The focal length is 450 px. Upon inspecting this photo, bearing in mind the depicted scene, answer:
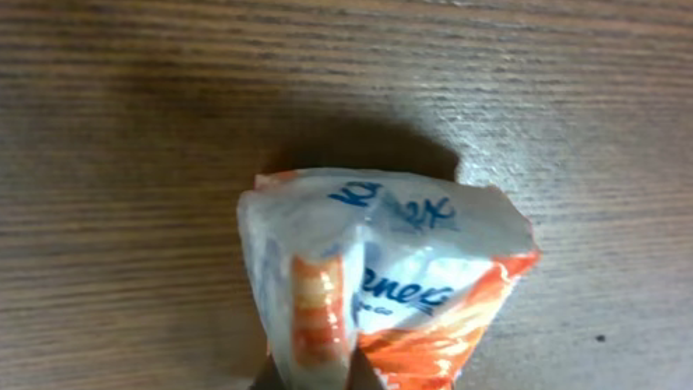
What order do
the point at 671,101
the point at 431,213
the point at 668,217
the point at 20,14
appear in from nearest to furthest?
the point at 20,14, the point at 431,213, the point at 671,101, the point at 668,217

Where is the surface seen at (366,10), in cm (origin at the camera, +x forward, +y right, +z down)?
(7.5, 0.3, -3.0)

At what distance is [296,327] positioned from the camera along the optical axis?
2.55 inches

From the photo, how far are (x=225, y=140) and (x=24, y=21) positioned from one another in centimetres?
3.3

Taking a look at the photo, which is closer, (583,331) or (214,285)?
(214,285)

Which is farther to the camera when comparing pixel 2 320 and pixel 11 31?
pixel 2 320

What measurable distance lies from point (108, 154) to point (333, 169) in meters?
0.04

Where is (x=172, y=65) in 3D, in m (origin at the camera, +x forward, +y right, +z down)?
(0.070, -0.027, -0.020)

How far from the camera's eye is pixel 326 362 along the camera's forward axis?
66 mm

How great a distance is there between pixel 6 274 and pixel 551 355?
150mm

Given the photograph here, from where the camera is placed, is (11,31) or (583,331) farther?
(583,331)

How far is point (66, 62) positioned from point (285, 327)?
51 mm

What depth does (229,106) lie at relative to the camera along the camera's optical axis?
0.08m

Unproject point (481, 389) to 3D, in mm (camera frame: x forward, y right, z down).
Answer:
(145, 43, 62)

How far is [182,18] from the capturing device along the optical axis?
0.219 ft

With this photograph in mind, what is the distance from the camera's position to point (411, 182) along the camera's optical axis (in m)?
0.09

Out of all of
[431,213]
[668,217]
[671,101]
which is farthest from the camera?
[668,217]

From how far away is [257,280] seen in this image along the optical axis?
0.07 metres

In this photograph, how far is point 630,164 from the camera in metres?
0.11

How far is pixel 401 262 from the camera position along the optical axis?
0.240 ft

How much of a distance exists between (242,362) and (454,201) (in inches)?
2.48

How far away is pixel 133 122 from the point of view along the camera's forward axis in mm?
72
